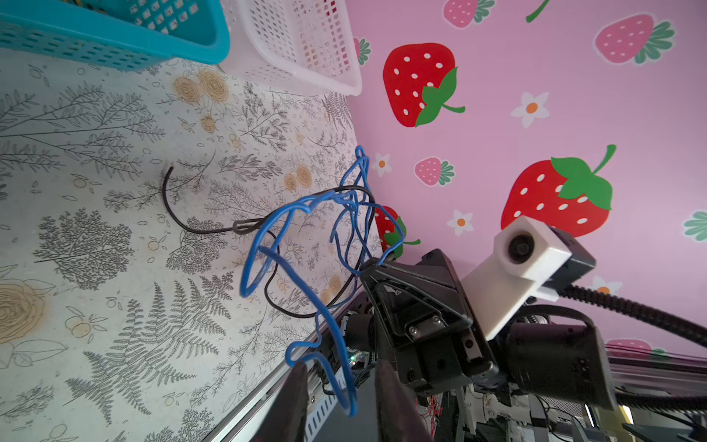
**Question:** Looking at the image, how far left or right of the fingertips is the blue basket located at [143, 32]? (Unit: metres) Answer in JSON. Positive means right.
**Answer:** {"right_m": -0.135}

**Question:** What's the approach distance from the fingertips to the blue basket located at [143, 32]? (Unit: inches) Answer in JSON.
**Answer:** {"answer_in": 5.9}

